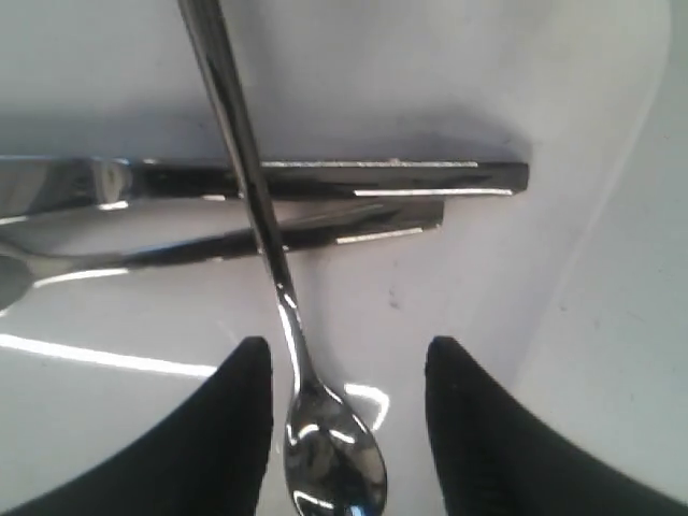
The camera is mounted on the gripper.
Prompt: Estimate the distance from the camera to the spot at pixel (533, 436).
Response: 3.0 in.

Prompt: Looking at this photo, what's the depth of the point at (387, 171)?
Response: 5.5 in.

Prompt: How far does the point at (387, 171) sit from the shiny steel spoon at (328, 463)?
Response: 3.2 in.

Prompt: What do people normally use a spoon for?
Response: It is used for eating, stirring or scooping food.

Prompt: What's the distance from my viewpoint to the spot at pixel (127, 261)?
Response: 5.1 in.

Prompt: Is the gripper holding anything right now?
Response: No, nothing is gripped between its fingers.

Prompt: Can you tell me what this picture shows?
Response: Shiny metal cutlery, including a spoon lying across two other pieces, rests on a pale surface with two dark gripper fingers at the bottom edge.

